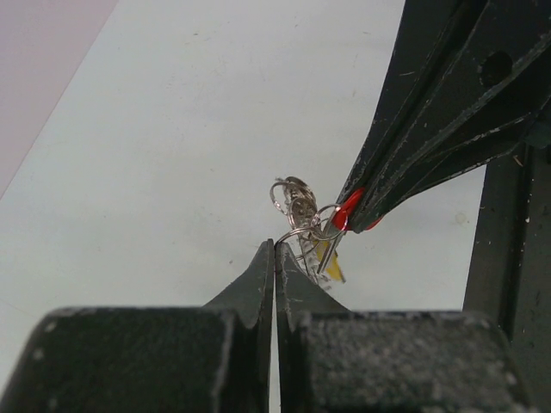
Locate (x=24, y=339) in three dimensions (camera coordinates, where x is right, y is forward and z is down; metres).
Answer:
(-0.342, 0.448, 0.175)

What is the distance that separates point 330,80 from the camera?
1.500 feet

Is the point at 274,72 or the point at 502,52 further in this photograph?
the point at 274,72

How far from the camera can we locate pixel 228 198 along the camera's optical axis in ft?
1.431

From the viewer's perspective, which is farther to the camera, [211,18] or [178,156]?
[211,18]

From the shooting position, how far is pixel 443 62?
0.111 m

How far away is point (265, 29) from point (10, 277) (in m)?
0.542

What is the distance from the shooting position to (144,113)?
54.2 cm

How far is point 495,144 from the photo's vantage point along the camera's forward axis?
0.484 ft

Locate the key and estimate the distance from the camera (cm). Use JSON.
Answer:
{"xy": [347, 210], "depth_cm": 14.6}

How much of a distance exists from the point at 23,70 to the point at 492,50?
0.703 metres

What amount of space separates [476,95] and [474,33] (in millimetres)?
18

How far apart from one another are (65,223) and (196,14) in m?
0.419

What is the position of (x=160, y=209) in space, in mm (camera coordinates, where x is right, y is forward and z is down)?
(-162, 462, 0)

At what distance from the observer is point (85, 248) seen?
0.476 m

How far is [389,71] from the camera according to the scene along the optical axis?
12.3 cm

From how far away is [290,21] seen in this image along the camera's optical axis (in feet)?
1.703

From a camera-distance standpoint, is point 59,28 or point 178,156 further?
point 59,28
